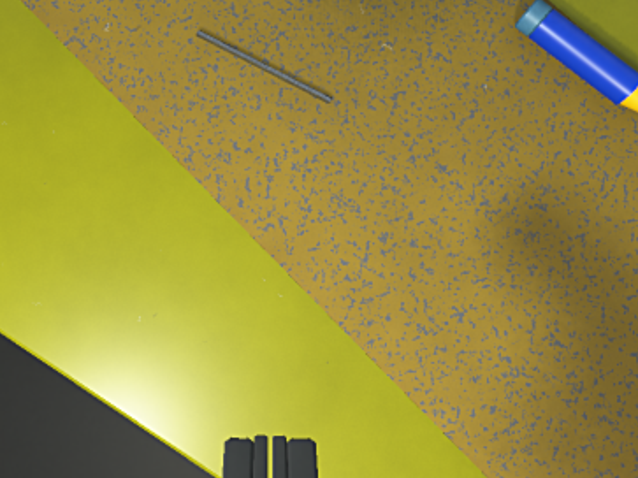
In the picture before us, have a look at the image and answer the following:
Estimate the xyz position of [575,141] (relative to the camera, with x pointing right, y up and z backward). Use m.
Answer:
(0.134, 0.052, -0.341)

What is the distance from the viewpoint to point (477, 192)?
333 millimetres

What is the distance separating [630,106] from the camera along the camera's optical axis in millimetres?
337

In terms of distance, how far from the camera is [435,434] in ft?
1.034

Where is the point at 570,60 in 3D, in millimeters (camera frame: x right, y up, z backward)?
(129, 93, -335)

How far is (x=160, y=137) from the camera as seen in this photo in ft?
1.063

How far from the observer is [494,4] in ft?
1.146

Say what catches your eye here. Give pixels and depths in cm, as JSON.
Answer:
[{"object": "marker", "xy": [591, 62], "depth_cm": 33.1}]

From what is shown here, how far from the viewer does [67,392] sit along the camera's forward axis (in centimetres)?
96.4

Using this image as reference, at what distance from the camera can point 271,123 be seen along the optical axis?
0.330 meters

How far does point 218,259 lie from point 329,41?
13.3cm

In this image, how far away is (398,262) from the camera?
0.324m
